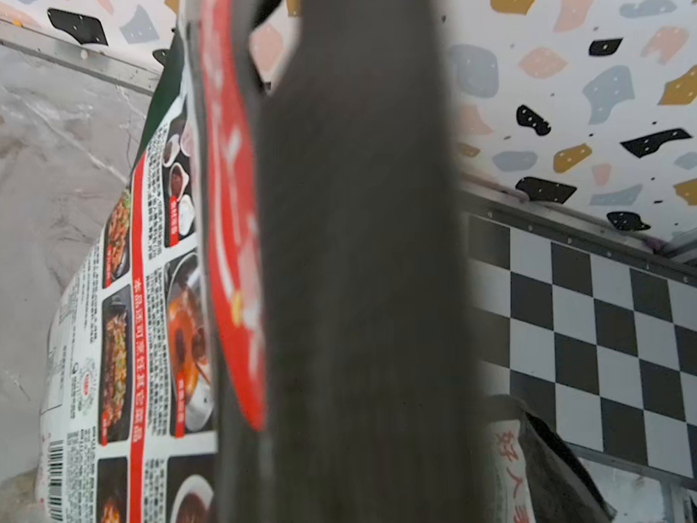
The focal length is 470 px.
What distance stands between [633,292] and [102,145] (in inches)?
19.19

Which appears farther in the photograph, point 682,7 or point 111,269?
point 682,7

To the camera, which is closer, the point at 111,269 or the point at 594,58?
the point at 111,269

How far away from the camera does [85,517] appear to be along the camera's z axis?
13.5 cm

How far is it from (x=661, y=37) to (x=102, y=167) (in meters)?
0.437

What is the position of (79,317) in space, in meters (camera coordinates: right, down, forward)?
(-0.105, 0.021, 0.165)

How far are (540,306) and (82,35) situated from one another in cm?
48.1

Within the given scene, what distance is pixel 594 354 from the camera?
0.440 metres

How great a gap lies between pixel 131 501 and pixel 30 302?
271mm

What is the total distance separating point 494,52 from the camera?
0.402 meters

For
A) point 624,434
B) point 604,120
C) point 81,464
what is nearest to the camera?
point 81,464

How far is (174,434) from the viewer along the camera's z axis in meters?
0.112

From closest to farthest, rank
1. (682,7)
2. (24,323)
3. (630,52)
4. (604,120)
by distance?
1. (24,323)
2. (682,7)
3. (630,52)
4. (604,120)

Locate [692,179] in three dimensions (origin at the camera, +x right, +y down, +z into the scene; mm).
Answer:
(306, -72, 507)

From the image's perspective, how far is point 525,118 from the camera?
45.9 centimetres

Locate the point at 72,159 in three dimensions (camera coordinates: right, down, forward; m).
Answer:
(-0.239, -0.083, 0.362)

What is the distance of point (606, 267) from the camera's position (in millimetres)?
477

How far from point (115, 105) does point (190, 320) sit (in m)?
0.360

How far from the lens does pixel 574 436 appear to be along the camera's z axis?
1.337ft

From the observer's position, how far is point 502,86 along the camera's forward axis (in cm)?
43.1

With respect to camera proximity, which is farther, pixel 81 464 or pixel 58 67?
pixel 58 67

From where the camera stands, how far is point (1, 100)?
1.160ft

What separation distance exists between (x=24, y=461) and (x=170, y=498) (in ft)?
0.857
